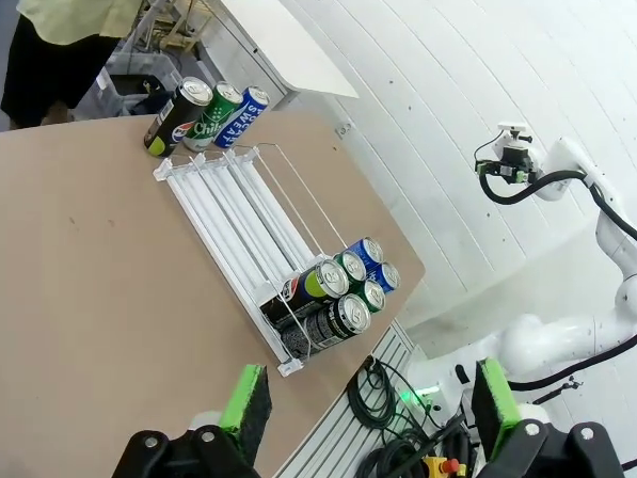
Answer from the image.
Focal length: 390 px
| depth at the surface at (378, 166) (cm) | 214.8 |
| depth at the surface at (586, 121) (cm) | 155.4 |
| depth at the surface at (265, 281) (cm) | 61.1 |
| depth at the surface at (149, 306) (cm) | 45.6 |
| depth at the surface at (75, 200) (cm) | 44.3 |
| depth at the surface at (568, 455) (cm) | 8.0 |
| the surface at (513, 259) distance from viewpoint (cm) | 186.1 |
